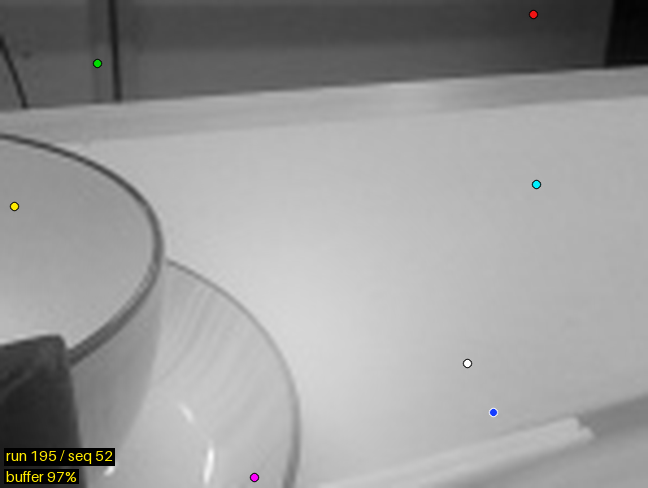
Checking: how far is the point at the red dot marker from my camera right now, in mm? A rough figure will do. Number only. 1890
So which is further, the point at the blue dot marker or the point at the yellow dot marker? point at the blue dot marker
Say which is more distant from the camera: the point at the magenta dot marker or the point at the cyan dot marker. point at the cyan dot marker
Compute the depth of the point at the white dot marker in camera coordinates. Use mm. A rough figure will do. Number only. 281
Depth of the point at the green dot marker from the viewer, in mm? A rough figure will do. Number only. 1527
